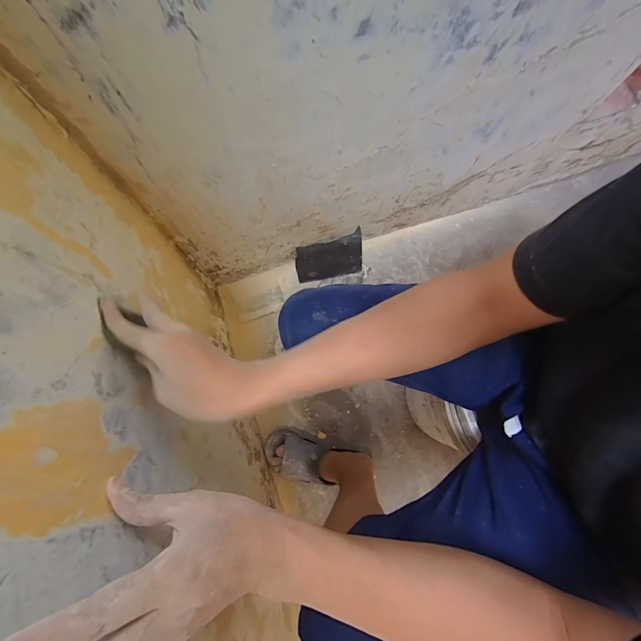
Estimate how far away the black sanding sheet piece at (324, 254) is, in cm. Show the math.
Edge pixels: (295, 263), (362, 248)
Physical size ≈ 19.5 cm
Size in the image = √((362 − 295)² + (263 − 248)²) = 69 px
Focal length ≈ 310 px
Distance = focal length × physical size / size in the image = 310 × 19.5 / 69 = 87.6 cm
